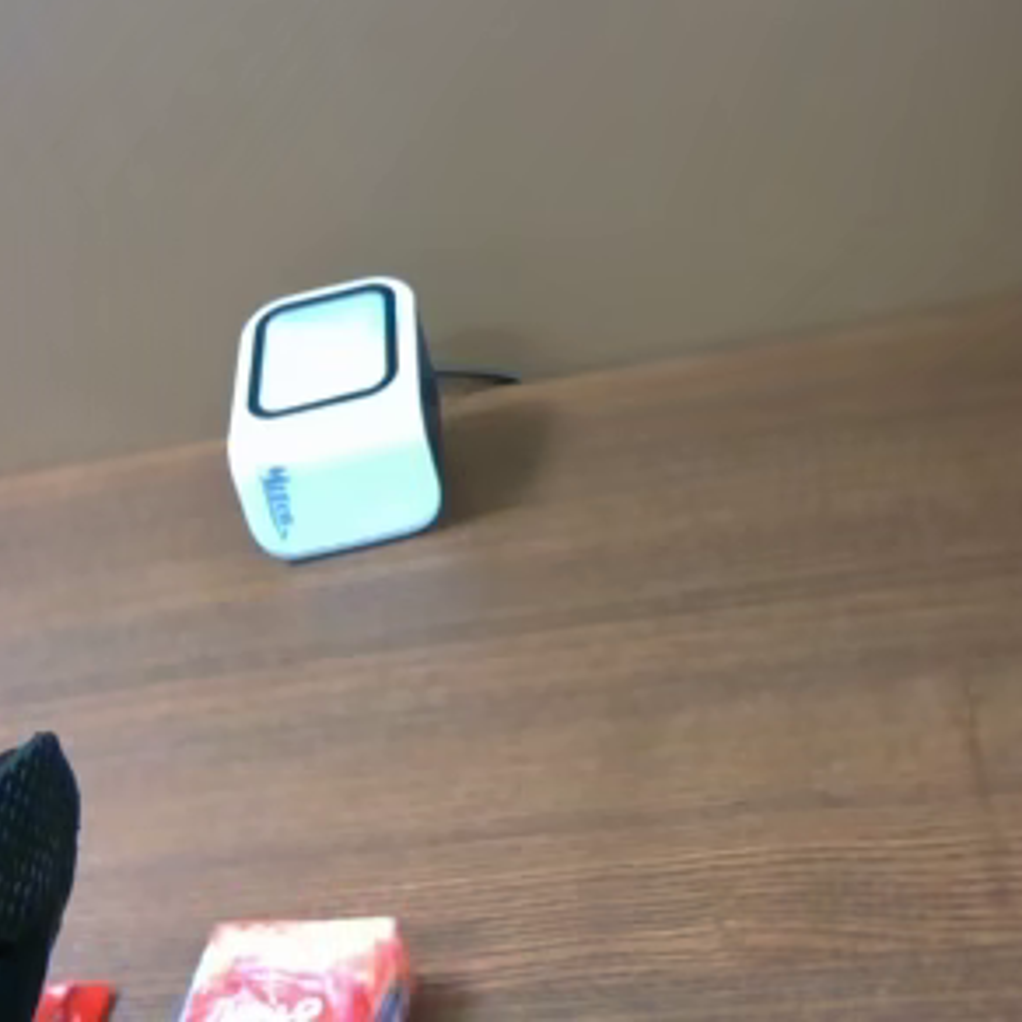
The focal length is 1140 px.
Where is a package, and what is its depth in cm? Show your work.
Pixel: (288, 971)
Endpoints: (201, 969), (407, 969)
Span in the image = 407 - 201 = 206 px
Actual span: about 4.9 cm
Depth = focal length * actual span / span in the image = 1140 * 4.9 / 206 = 27.1 cm
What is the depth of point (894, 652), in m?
0.380
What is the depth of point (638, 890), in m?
0.315
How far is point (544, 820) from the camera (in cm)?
34.6
